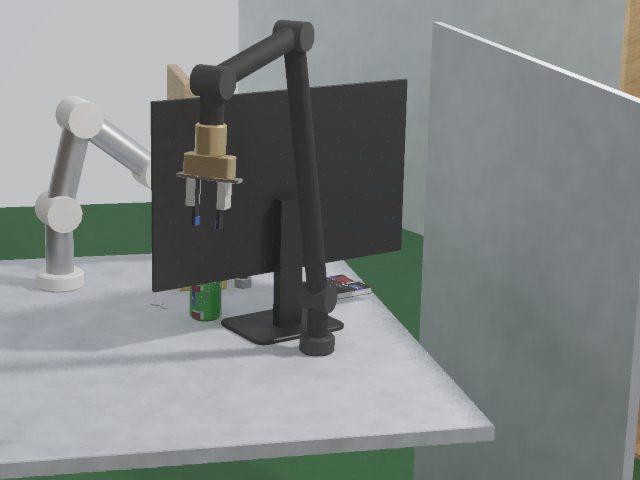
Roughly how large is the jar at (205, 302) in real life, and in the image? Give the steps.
Actual size ≈ 7.8 cm
Edges: (205, 284), (205, 320)
Apparent size = 320 - 284 = 36 px
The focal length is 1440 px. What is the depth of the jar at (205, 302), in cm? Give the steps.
Depth = focal length × actual size / apparent size = 1440 × 7.8 / 36 = 312.0 cm
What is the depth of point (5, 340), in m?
2.903
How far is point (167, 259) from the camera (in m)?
2.822
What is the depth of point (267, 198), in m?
2.924
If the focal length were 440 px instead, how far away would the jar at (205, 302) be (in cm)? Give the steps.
Depth = focal length × actual size / apparent size = 440 × 7.8 / 36 = 95.3 cm
